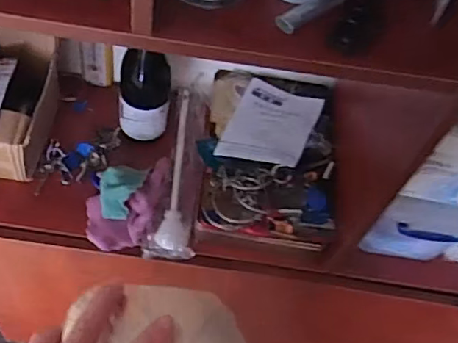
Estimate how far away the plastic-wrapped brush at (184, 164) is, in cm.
87.4
